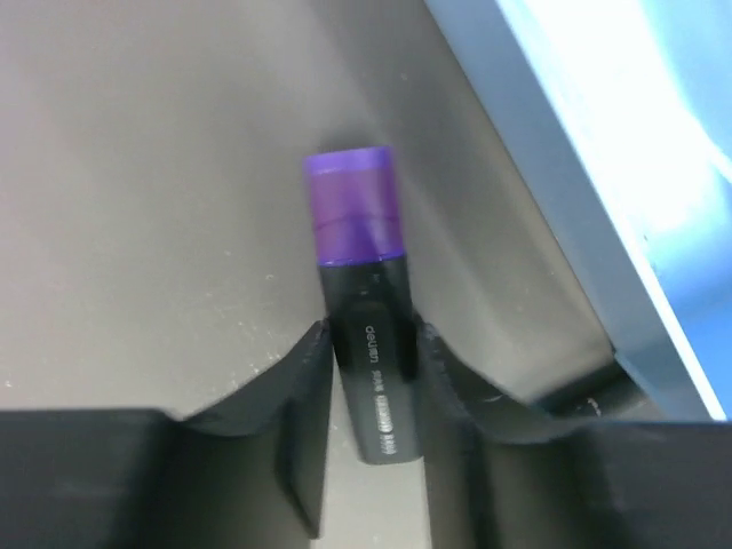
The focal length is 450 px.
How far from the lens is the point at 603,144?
0.13m

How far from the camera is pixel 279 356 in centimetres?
15.6

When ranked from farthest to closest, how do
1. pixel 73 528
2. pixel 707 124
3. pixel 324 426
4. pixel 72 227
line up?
pixel 72 227 > pixel 707 124 > pixel 324 426 > pixel 73 528

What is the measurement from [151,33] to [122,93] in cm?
2.0

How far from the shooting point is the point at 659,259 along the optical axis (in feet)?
0.45

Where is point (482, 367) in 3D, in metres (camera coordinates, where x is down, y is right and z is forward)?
(0.032, 0.038, 0.153)

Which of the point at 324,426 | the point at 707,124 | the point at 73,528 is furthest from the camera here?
the point at 707,124

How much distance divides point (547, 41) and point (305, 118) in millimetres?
72

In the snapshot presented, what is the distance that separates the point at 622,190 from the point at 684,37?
4.2 centimetres

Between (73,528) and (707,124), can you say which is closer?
(73,528)

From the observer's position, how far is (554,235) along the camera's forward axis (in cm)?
13.8

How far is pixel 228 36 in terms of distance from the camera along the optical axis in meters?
0.13

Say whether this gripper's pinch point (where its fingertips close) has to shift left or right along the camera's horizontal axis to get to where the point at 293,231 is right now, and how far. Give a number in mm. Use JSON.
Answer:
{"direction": "left", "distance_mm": 26}

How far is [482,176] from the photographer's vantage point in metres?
0.14

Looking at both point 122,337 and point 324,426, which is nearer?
point 324,426

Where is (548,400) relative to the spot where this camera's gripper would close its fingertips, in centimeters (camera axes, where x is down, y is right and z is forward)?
(2.4, 6.0, 0.4)

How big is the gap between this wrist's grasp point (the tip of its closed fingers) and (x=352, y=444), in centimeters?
4.6

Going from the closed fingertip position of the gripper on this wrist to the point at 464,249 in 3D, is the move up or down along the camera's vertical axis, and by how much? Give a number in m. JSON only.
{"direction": "up", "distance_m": 0.027}

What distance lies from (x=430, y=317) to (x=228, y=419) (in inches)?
3.48

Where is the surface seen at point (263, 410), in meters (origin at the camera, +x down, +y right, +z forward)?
(0.024, -0.019, 0.078)

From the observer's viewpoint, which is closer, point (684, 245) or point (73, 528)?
point (73, 528)

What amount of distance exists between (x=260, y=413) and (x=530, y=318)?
10.1cm

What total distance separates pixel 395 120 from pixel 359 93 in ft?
0.04

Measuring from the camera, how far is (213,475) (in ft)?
0.15

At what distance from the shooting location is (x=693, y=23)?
118 millimetres

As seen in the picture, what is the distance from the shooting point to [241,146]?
13.8cm

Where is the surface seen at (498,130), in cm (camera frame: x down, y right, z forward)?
(-4.3, 3.7, 13.1)
